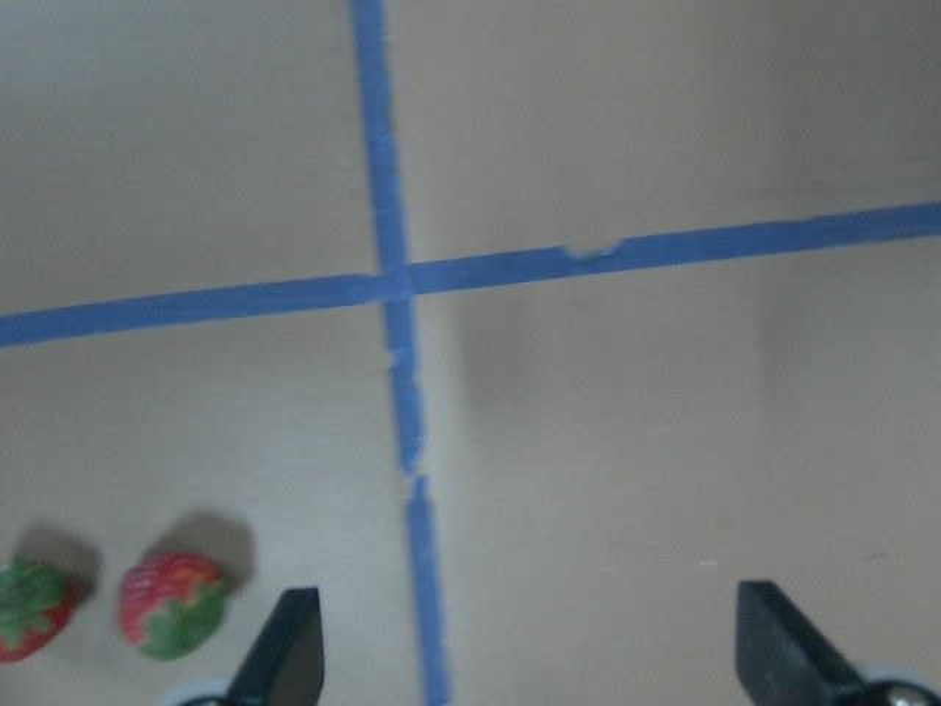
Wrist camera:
The side offset from the fingertips to the strawberry @ x=37, y=596 works out to 0.152 m to the left.
Looking down the gripper's axis, the fingertips are behind the strawberry @ x=37, y=596 by 0.053 m.
